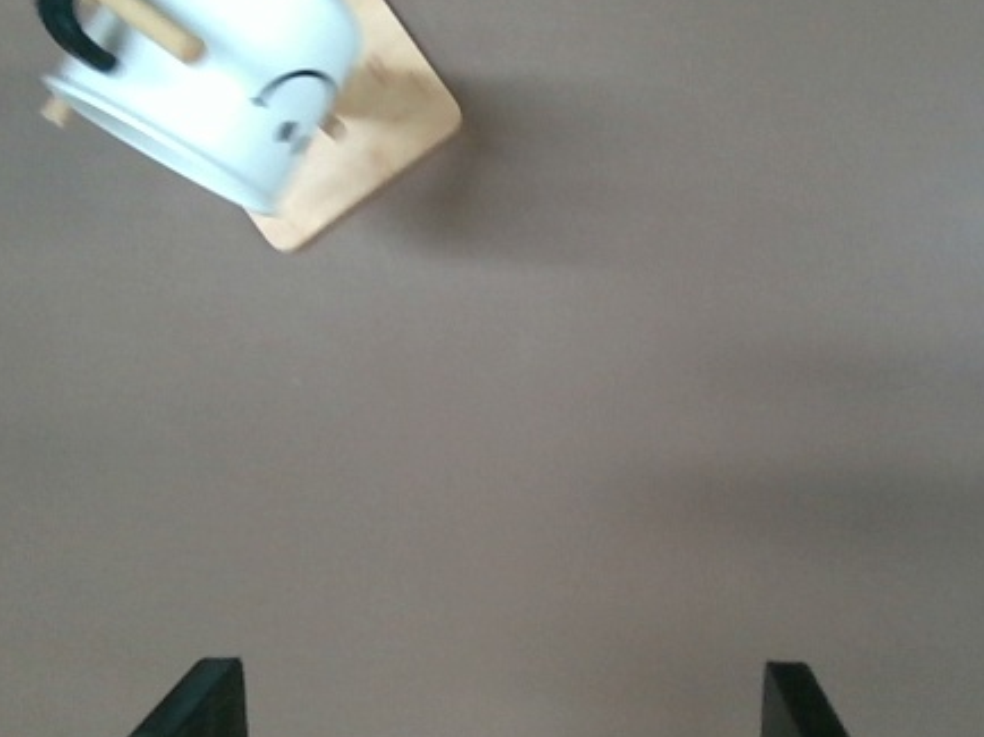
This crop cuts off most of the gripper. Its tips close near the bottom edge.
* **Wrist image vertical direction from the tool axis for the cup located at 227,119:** Up
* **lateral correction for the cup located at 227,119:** Left by 4 in
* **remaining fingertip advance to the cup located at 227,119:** 7 in
